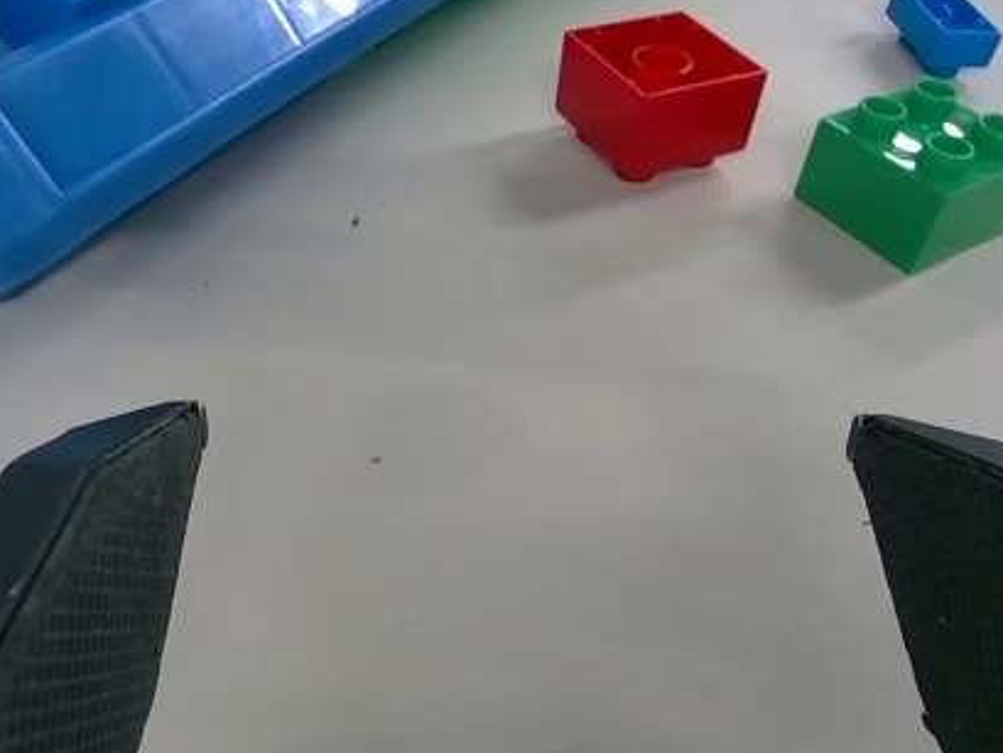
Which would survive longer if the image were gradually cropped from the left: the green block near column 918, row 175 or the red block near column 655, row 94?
The green block
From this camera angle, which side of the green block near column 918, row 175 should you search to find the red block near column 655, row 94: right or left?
Left
